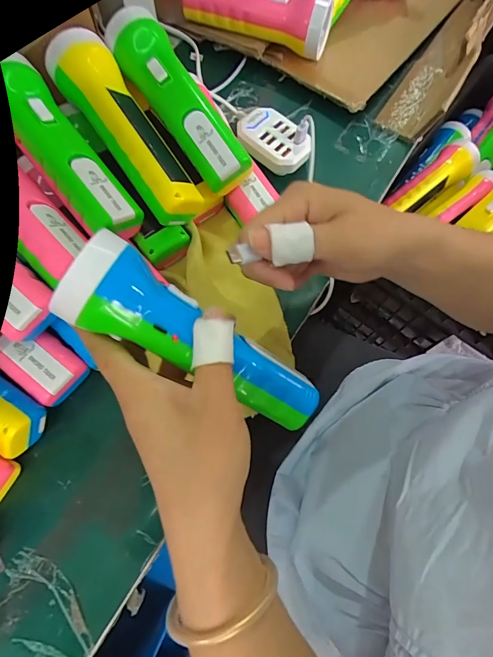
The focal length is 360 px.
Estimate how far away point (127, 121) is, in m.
0.269
